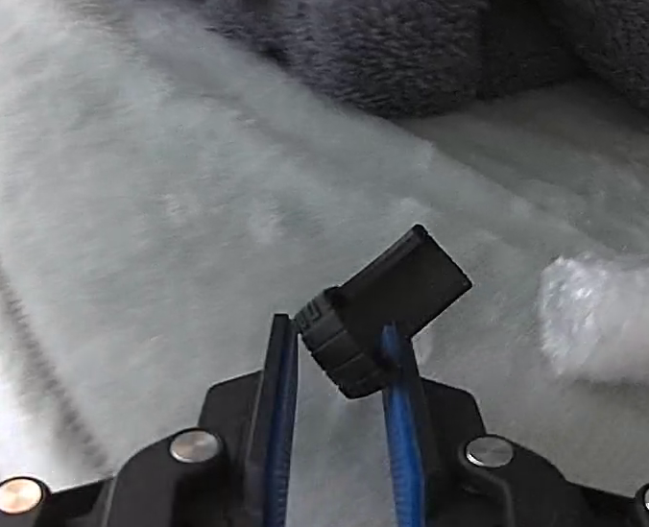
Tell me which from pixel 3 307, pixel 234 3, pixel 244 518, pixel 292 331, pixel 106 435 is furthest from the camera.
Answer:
pixel 234 3

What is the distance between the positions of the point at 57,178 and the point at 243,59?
0.294ft

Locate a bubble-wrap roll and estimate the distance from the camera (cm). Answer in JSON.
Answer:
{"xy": [642, 329], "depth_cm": 13.5}

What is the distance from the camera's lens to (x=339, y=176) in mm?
191

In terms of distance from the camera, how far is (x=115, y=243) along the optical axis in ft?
0.563

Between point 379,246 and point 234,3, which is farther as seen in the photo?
point 234,3

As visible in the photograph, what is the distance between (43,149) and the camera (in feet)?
0.639

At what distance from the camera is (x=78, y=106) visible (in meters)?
0.206

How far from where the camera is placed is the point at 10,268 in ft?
0.560

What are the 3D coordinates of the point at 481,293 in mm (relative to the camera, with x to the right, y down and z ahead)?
(46, 9, 169)

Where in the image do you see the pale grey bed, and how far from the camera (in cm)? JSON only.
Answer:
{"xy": [172, 176], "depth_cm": 18.7}

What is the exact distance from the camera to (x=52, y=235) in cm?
17.5

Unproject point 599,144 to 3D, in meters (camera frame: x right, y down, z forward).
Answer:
(0.123, -0.051, 0.240)

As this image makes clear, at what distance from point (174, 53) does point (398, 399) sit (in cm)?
18.2

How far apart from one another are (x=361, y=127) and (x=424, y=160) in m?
0.027

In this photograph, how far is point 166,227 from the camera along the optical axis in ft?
0.575

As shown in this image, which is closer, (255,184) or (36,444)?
(36,444)

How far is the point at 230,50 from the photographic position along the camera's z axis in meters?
0.231

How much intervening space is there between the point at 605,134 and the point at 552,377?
14.5 centimetres
